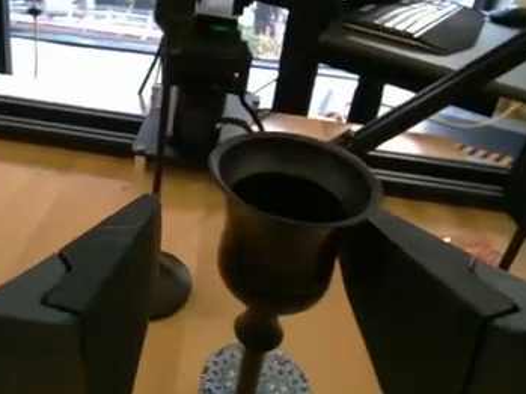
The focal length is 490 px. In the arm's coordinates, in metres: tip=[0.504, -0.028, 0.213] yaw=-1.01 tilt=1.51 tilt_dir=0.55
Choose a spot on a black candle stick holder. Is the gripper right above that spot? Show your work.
Black candle stick holder: at (303, 190)
Spot straight below the gripper: (246, 215)
Gap right in the picture ≈ 0.012 m
Gap up in the picture ≈ 0.002 m
Picture right, in the arm's axes = (cos(yaw), sin(yaw)) = (cos(-1.01), sin(-1.01)) = (0.532, -0.847)
Picture up, in the arm's axes = (-sin(yaw), cos(yaw)) = (0.847, 0.532)
Move = gap right × picture right + gap up × picture up = 0.012 × (0.532, -0.847) + 0.002 × (0.847, 0.532) = (0.008, -0.009) m
Goal = tip + move = (0.504, -0.028) + (0.008, -0.009) = (0.512, -0.037) m
Length of the move = √(0.008² + (-0.009)²) = 0.012 m
Lined up (within 0.02 m)? 0.012 < 0.02, so yes
